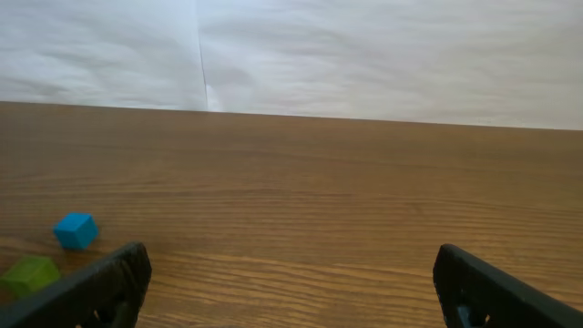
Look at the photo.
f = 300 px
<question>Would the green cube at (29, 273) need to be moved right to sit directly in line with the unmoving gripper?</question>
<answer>Yes</answer>
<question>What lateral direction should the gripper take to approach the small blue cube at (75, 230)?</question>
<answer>left</answer>
